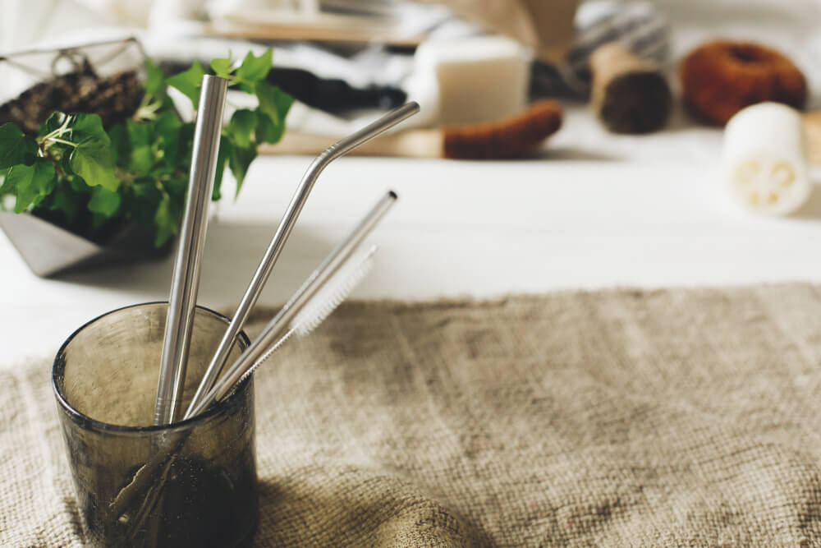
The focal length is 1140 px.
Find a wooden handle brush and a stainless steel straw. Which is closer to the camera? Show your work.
Wooden handle brush: pixel (447, 138), depth ≈ 79.0 cm
Stainless steel straw: pixel (190, 250), depth ≈ 45.7 cm
Depths: 45.7 < 79.0
Closer to the camera: stainless steel straw
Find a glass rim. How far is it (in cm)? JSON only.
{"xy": [146, 427], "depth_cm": 46.0}
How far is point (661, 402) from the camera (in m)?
0.591
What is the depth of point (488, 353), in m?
0.618
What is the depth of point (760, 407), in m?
0.590
